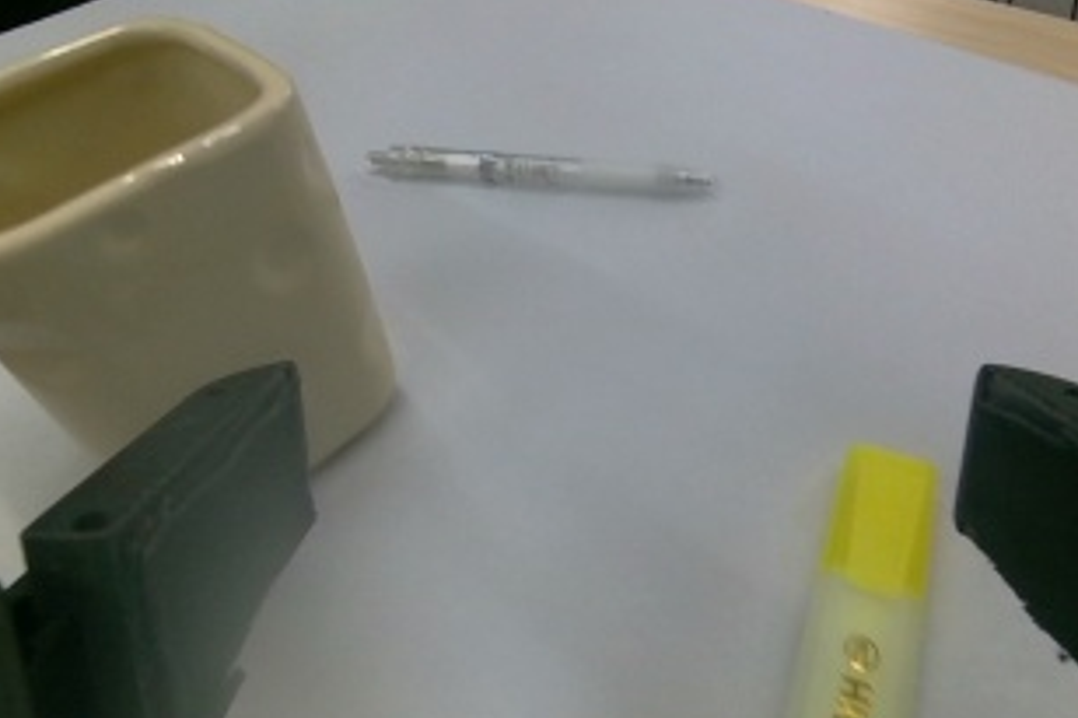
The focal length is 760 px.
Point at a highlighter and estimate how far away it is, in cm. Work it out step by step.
Pixel: (866, 625)
Endpoints: (809, 602), (925, 625)
Size in the image = sqrt((925 - 809)^2 + (625 - 602)^2) = 118 px
Physical size: about 2.6 cm
Distance from the camera = focal length * physical size / size in the image = 760 * 2.6 / 118 = 16.7 cm
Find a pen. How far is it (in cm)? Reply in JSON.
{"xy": [540, 169], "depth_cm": 30.5}
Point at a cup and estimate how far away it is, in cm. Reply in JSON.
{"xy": [120, 225], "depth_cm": 14.6}
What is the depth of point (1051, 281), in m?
0.251
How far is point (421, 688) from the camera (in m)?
0.182
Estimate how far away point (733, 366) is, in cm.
23.9
